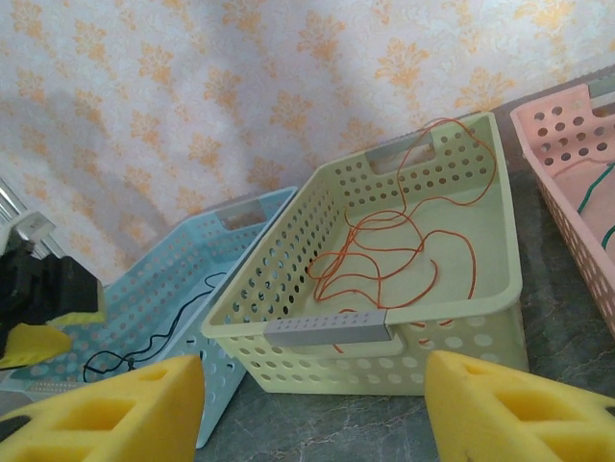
**Question:** Quick one: pixel [354, 417] nearer the lens than pixel [458, 442]?
**Answer:** nope

**Question:** Can you see whether pixel [142, 424] or pixel [266, 445] is farther from the camera?
**Answer:** pixel [266, 445]

**Question:** In this picture, how far from the camera is pixel [135, 390], in centimeters? Digits only.
**Answer:** 7.3

